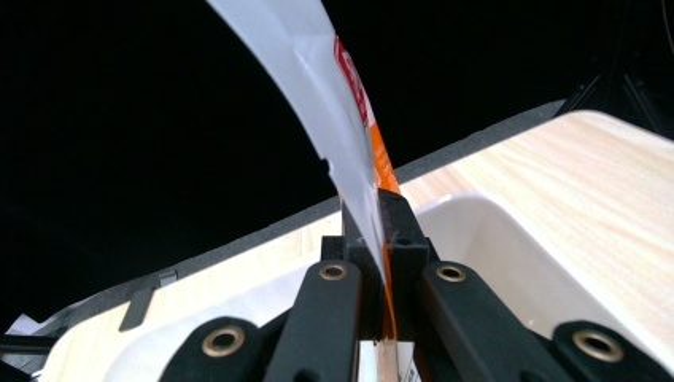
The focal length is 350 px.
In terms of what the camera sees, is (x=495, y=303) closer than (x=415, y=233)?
Yes

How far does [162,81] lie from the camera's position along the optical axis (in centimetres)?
75.4

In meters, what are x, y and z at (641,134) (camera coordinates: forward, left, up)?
(0.319, -0.285, 0.054)

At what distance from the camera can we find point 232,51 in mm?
749

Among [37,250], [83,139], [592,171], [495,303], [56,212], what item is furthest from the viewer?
[37,250]

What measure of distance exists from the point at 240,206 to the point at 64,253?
52.2cm

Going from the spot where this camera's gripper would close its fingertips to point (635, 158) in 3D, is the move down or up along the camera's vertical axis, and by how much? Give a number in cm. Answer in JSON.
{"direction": "up", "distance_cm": 3.8}

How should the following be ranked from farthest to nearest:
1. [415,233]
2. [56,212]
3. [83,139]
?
1. [56,212]
2. [83,139]
3. [415,233]

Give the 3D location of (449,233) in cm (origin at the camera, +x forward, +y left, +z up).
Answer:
(21.9, -7.2, -2.6)

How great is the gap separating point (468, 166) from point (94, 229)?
1019 mm

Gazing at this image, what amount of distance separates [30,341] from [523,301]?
136.3 centimetres

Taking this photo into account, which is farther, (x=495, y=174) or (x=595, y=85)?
(x=595, y=85)

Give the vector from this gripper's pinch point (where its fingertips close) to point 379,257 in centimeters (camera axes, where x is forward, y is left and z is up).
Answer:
(-3.6, -0.1, -0.6)

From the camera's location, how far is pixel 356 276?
0.070 metres

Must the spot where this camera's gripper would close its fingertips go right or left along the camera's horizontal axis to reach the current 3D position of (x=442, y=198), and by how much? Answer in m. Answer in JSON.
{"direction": "right", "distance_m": 0.055}

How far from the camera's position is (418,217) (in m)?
0.206

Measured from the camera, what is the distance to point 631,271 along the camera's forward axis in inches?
9.05

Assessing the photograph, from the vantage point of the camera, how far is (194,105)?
2.634ft

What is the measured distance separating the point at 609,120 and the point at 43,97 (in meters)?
0.974

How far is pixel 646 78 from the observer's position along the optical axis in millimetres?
976

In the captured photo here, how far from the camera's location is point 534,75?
101.1 centimetres

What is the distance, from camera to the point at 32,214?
0.884 metres

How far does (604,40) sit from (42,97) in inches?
55.64

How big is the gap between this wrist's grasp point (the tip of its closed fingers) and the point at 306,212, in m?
0.986

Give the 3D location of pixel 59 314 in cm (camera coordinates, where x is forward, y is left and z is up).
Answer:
(121.2, 97.7, -43.3)

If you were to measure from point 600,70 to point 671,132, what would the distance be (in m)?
0.266

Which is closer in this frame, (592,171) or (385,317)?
(385,317)
